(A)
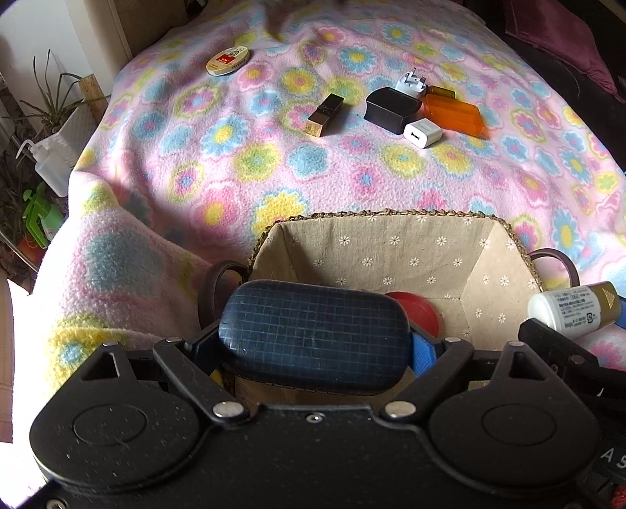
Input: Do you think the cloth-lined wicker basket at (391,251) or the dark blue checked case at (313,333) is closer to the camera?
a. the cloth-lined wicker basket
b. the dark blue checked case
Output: b.
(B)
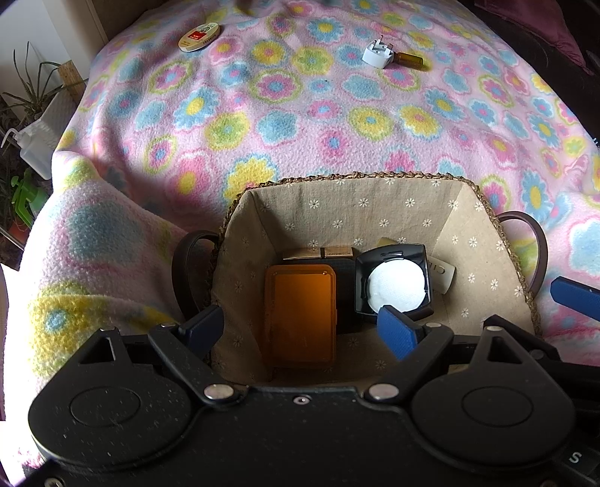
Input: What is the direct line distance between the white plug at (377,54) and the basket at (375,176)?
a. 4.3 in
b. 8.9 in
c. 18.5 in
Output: b.
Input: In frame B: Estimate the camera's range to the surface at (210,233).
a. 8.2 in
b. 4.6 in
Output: a.
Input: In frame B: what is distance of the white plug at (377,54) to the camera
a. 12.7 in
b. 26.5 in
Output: a.
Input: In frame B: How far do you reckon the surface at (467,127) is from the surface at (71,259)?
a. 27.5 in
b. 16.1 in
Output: b.
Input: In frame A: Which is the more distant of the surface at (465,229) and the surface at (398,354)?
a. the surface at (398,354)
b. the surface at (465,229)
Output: b.
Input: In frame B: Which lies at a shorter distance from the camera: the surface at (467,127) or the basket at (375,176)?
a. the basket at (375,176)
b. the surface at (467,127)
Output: a.
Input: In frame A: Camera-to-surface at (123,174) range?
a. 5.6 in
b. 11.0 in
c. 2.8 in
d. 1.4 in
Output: b.
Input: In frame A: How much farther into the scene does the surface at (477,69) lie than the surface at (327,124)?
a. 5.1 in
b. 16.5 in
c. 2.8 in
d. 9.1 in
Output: c.
